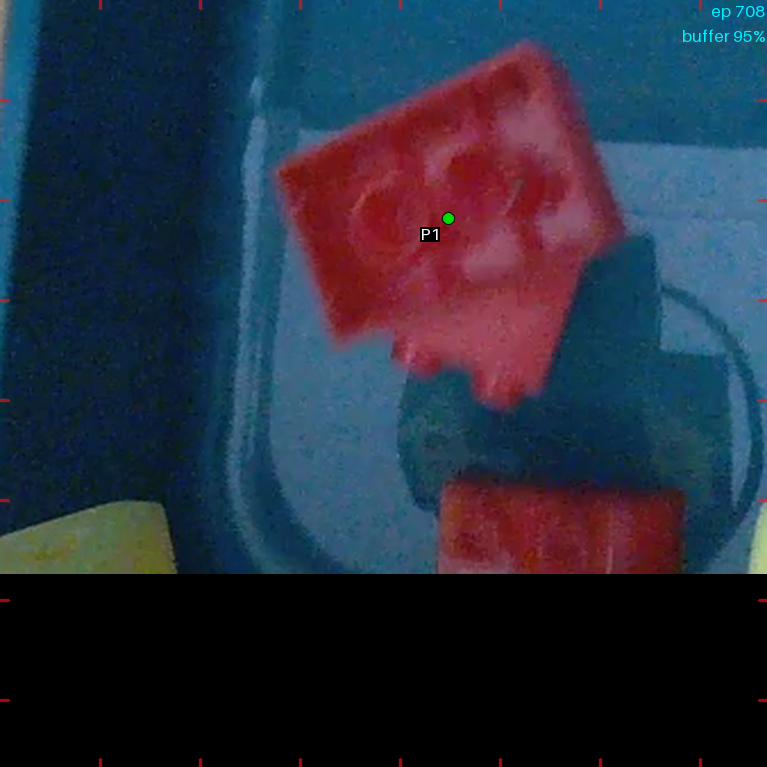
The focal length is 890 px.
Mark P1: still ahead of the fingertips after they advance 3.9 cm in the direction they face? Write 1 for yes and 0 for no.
1

